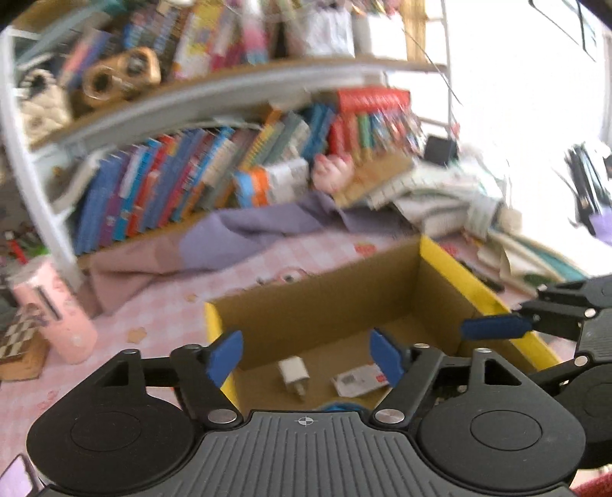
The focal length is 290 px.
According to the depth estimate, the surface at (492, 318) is 0.163m from the camera.
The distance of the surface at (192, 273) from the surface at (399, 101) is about 0.648m.
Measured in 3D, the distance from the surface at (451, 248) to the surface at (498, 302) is 0.287m.
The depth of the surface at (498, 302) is 0.207m.
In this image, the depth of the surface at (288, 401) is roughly 0.289m.
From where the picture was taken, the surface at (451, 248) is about 0.472m away.
